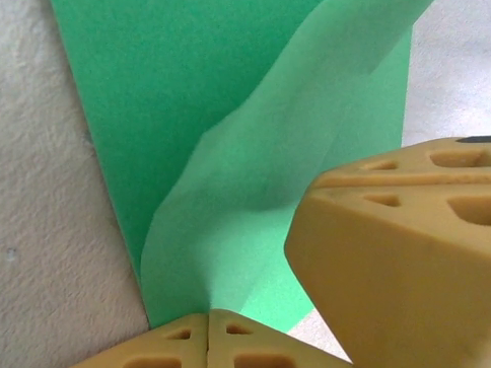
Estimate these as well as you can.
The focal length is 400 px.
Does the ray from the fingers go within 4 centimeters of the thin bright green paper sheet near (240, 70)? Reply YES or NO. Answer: NO
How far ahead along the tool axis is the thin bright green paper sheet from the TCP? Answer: I'd say 0.7 centimeters.
